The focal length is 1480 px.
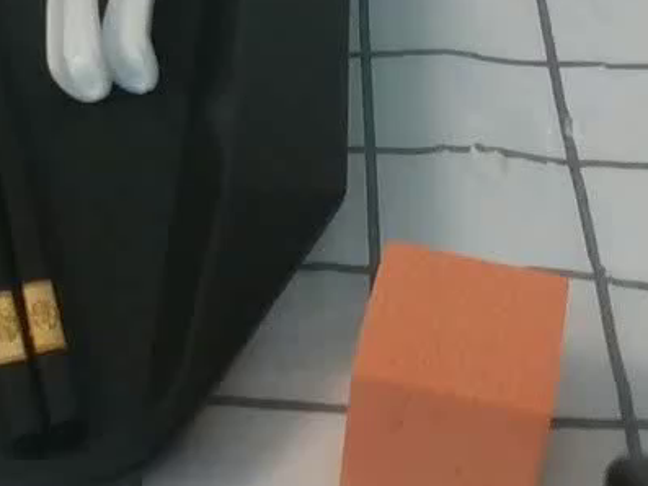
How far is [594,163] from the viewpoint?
36.1cm

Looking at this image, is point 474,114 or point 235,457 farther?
point 474,114

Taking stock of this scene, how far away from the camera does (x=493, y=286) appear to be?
27.3 centimetres

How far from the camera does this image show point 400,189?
1.143 feet

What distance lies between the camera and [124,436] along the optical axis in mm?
277

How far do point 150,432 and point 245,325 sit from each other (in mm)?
29

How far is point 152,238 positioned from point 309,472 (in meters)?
0.07

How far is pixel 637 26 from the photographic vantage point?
40.4 centimetres

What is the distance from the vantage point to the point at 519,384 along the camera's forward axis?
25.7cm

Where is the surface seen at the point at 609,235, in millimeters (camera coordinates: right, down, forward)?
(63, -2, 343)

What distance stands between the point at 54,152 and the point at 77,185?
0.041 feet

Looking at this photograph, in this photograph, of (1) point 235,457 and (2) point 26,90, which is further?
(2) point 26,90

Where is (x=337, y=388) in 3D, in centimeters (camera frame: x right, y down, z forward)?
(0.2, 3.0, 30.3)

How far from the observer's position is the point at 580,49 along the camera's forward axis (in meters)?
0.40

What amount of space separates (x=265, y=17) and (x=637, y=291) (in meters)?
0.10

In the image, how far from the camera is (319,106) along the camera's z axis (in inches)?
12.56

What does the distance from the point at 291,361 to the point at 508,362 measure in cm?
6.1

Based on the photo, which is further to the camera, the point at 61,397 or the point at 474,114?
the point at 474,114

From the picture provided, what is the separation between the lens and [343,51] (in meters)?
0.34

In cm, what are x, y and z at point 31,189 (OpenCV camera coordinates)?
(-6.7, -1.2, 33.4)

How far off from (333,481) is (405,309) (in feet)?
0.13
